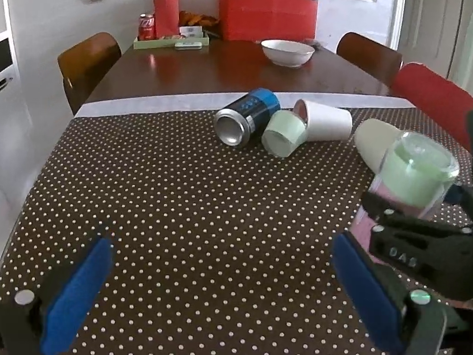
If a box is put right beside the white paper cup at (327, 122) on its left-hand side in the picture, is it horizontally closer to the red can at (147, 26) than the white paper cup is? yes
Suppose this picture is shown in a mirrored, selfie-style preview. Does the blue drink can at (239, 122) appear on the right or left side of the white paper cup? right
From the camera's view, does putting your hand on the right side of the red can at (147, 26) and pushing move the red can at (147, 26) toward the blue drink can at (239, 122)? no
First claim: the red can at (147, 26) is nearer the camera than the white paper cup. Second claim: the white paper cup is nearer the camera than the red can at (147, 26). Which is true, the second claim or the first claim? the second claim
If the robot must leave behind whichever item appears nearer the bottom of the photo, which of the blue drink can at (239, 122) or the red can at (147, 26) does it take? the red can
